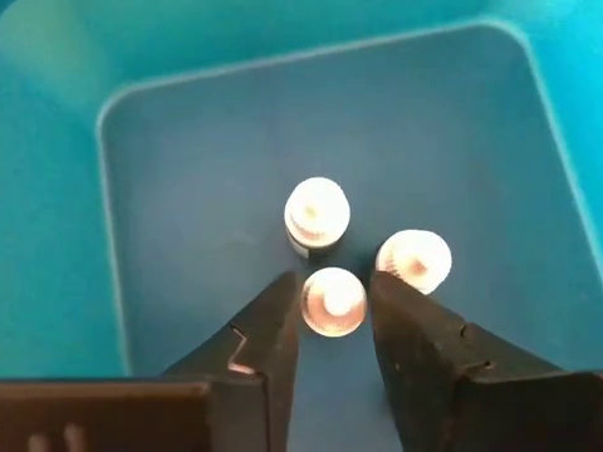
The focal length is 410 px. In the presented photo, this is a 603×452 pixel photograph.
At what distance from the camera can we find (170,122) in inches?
5.97

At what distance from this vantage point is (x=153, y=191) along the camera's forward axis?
0.148 metres

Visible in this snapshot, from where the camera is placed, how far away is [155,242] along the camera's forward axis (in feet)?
0.474

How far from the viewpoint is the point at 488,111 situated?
0.151 meters

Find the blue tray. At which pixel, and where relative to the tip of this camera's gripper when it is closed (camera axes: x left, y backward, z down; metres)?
(29, 188), offset (0.086, -0.003, -0.029)

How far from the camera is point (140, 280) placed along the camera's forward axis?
0.468 feet

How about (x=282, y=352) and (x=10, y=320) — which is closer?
(x=282, y=352)

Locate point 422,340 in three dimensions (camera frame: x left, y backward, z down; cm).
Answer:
(-2.1, -7.2, 2.0)

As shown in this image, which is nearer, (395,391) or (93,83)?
(395,391)

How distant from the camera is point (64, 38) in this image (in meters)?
0.124

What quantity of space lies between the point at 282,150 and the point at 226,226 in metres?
0.034

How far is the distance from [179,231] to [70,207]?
3.5cm

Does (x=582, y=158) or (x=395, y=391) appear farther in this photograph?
(x=582, y=158)

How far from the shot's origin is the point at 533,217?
5.67 inches

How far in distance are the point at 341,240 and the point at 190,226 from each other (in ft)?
0.176

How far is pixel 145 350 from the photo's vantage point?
13.8 cm

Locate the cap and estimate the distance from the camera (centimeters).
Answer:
(334,303), 9.9 centimeters

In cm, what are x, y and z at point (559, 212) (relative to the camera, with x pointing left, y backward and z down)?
(-9.2, -14.4, -0.5)

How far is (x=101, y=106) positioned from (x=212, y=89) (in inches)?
1.62
